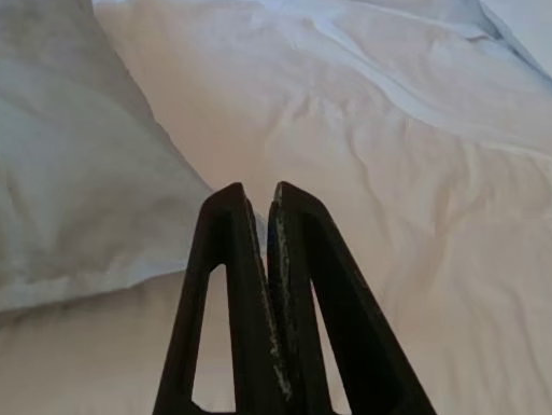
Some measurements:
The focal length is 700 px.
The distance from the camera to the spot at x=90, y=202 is 44.3 cm.
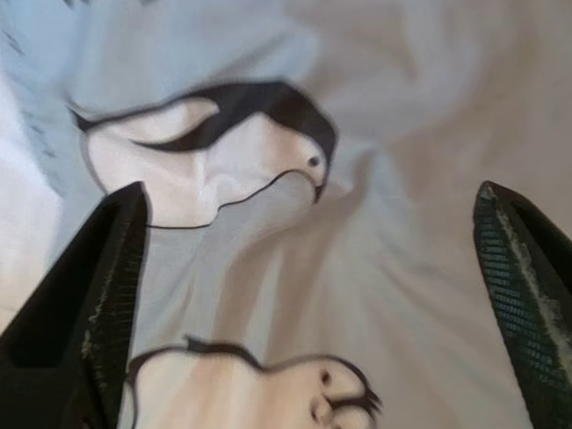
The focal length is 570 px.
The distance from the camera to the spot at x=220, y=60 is 26.1 cm.
